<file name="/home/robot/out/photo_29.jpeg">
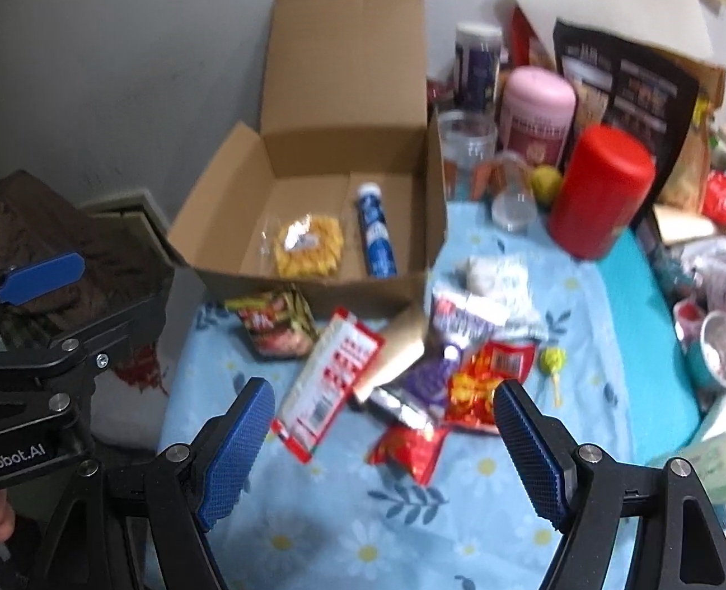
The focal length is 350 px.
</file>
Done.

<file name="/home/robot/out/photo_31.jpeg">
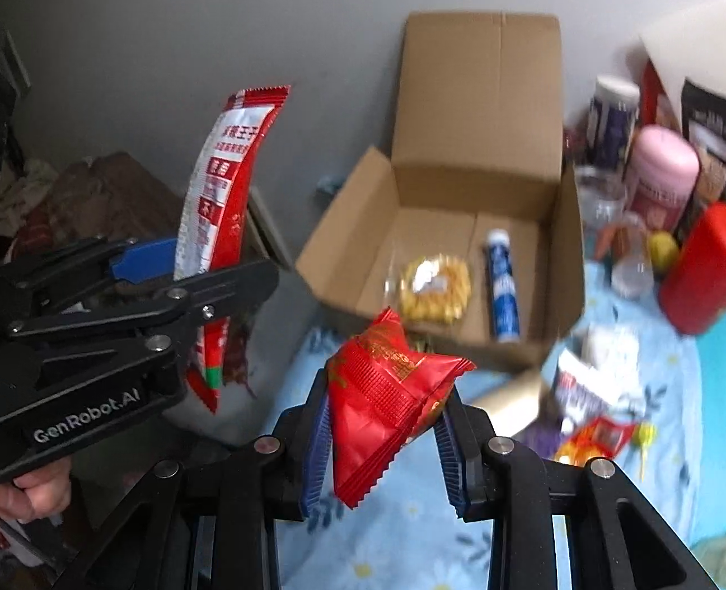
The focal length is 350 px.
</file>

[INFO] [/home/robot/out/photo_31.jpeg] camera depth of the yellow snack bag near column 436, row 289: 38 cm
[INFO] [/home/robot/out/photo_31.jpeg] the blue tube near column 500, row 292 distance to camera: 36 cm
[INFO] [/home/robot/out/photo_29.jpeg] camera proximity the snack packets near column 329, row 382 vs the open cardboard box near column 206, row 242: the snack packets
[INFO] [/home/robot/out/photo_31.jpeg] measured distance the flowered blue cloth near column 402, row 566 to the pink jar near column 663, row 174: 53 cm
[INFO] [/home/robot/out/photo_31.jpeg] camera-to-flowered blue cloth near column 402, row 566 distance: 24 cm
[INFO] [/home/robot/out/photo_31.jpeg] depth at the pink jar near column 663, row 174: 29 cm
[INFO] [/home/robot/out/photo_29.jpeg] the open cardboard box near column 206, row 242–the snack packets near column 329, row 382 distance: 20 cm
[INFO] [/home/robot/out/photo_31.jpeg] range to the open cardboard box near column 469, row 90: 38 cm
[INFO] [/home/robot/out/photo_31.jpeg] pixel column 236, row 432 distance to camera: 66 cm
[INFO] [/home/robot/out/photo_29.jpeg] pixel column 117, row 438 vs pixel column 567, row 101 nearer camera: pixel column 567, row 101
